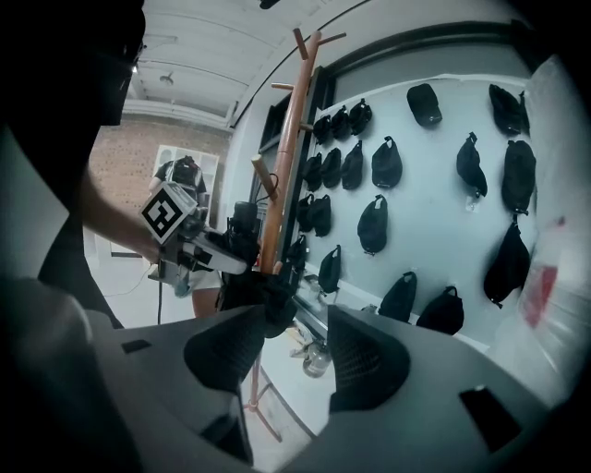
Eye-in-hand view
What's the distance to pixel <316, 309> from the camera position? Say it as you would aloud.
one thousand forty-two millimetres
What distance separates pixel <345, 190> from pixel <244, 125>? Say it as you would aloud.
one thousand seven hundred sixty-three millimetres
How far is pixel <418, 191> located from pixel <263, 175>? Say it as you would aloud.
six hundred forty-seven millimetres
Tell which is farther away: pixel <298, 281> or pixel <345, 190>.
pixel <298, 281>
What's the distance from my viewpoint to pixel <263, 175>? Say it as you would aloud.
two hundred seven millimetres
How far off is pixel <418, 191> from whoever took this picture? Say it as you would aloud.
four hundred seventy-five millimetres
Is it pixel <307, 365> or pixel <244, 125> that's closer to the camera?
pixel <307, 365>
